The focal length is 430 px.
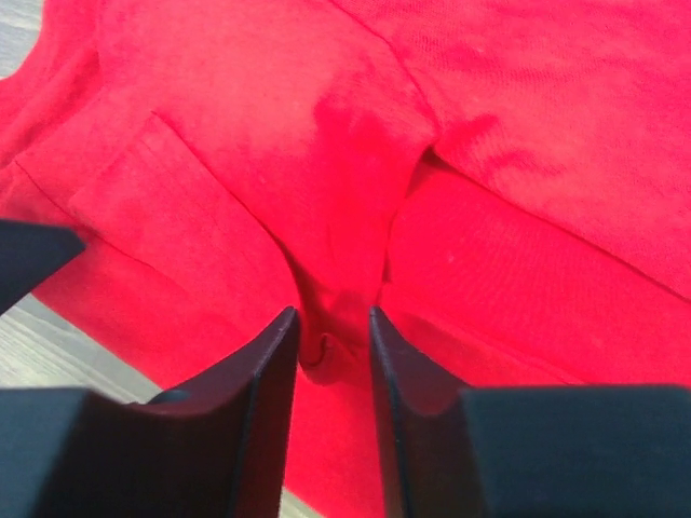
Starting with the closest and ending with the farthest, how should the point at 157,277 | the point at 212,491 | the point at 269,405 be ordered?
the point at 212,491, the point at 269,405, the point at 157,277

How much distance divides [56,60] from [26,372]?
0.18 metres

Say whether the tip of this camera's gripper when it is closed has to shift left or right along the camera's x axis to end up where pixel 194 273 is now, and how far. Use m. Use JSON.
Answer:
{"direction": "left", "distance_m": 0.061}

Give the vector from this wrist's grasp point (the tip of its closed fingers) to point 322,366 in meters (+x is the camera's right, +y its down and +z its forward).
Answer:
(-0.004, 0.023, 0.022)

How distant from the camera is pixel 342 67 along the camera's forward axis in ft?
0.53

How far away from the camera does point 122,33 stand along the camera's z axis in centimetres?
21.6

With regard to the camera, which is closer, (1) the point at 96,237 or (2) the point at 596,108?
(2) the point at 596,108

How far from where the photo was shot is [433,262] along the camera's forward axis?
0.17 metres

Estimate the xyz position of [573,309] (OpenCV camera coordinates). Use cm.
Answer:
(8.1, 1.7, 15.1)

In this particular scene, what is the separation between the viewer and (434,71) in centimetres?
15.5

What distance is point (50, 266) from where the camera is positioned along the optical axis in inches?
7.33

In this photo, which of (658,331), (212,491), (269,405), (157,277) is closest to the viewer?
(212,491)

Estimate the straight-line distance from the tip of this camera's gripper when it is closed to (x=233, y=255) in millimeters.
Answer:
55

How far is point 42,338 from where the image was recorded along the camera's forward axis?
24.9 cm

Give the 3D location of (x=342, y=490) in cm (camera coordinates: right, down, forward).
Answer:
(-0.2, 9.7, 17.8)

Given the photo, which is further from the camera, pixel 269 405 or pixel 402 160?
pixel 402 160

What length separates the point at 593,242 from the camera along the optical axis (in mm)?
149

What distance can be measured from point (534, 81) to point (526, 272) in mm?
71

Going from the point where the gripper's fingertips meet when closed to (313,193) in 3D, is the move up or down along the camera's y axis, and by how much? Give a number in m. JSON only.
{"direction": "up", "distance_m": 0.046}

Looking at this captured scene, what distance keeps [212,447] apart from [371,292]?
118mm

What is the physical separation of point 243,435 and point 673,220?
0.15 metres

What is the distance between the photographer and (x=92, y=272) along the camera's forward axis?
22.4 centimetres

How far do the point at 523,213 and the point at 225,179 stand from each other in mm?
123

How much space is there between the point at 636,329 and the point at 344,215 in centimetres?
11.1

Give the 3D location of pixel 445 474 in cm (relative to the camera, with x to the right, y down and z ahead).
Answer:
(1.0, 2.3, 4.5)

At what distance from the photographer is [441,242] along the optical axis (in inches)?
6.59

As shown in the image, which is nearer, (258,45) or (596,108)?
(596,108)
